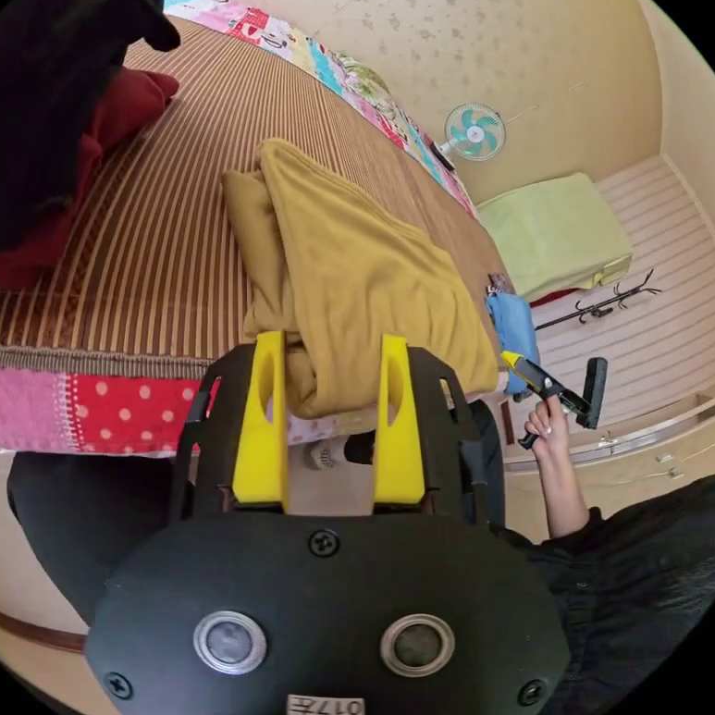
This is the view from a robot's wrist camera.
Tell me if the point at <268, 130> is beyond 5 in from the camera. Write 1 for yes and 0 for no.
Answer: 1
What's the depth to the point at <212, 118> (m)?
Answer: The camera is 0.21 m from the point at <212, 118>.
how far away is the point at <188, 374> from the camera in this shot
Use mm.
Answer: About 149 mm.
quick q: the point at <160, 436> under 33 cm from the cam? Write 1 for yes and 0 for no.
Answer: 1
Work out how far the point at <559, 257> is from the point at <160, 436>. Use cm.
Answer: Just about 245 cm.
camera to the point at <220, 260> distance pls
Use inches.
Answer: Looks like 7 in.
